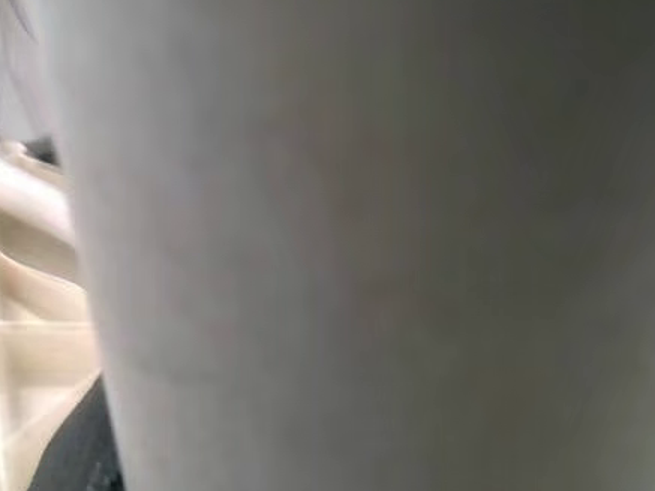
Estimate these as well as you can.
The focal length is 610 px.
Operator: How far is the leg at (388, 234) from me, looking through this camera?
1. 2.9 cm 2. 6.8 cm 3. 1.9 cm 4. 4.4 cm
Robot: 4.
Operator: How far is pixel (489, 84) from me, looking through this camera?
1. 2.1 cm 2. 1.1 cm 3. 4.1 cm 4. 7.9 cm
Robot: 3.
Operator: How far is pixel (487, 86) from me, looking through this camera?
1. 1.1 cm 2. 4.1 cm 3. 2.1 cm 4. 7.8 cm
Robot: 2.
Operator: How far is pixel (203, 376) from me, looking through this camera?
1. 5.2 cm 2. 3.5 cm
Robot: 1.
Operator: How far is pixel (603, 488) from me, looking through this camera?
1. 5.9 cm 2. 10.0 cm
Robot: 1.
